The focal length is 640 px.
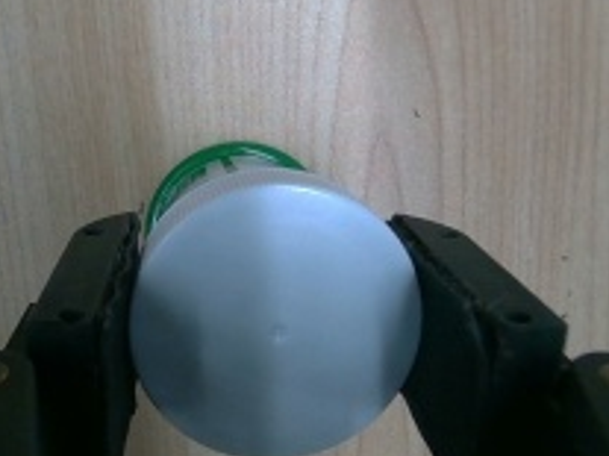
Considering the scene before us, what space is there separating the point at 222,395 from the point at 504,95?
0.306 feet

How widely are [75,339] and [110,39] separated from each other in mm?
75

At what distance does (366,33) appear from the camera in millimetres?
133

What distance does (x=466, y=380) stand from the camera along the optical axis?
7.9 cm

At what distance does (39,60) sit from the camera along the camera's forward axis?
12.1cm

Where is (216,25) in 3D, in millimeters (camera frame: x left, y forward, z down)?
(18, 126, -41)

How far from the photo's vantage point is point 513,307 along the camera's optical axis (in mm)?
78

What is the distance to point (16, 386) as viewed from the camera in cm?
6.3

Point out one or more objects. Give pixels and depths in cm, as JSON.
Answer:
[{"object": "small jar", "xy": [272, 328], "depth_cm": 8.2}]

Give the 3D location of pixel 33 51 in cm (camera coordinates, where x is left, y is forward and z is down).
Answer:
(5.4, 12.0, -3.5)

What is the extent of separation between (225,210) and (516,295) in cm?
3.6

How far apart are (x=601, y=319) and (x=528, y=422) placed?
3.64 inches

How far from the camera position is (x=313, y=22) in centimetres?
13.0

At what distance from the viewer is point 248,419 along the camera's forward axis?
8.3 centimetres

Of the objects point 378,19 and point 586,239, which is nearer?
point 378,19

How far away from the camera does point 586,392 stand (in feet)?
0.230

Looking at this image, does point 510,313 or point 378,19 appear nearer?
point 510,313

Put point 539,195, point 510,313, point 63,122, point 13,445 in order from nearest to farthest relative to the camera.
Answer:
1. point 13,445
2. point 510,313
3. point 63,122
4. point 539,195
